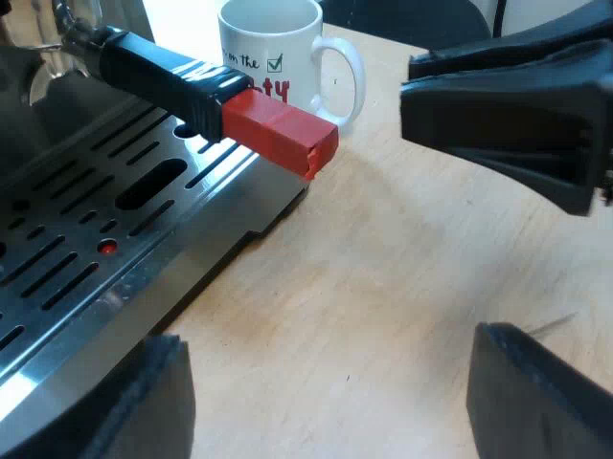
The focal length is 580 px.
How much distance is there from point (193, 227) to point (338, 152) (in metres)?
0.183

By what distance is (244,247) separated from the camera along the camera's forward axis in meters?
0.400

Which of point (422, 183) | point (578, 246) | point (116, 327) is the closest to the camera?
point (116, 327)

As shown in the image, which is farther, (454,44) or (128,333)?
(454,44)

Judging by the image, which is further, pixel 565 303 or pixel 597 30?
pixel 565 303

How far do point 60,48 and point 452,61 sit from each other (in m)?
0.191

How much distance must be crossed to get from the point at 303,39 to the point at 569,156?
293mm

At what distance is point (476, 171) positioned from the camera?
18.34 inches

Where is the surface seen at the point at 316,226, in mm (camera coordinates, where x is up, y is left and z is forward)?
(13, -2, 418)

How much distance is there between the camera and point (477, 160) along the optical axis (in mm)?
205

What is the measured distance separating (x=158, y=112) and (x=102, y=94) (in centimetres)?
3.8

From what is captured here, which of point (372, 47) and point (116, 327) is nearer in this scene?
point (116, 327)

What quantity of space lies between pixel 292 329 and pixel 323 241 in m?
0.079

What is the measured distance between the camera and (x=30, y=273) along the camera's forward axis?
30.7cm

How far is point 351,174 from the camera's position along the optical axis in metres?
0.461

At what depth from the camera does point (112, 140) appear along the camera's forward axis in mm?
393

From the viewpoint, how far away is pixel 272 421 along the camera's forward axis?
309 millimetres

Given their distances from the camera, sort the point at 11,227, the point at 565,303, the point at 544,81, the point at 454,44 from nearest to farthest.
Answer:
the point at 544,81 < the point at 11,227 < the point at 565,303 < the point at 454,44

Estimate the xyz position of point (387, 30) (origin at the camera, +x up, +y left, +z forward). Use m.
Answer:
(0.377, -0.128, 1.027)

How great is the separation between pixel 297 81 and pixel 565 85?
0.307 metres

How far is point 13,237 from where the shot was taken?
0.326 metres

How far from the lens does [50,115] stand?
37.2 centimetres

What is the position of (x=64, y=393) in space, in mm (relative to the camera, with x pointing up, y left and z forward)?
(-71, 119, 278)
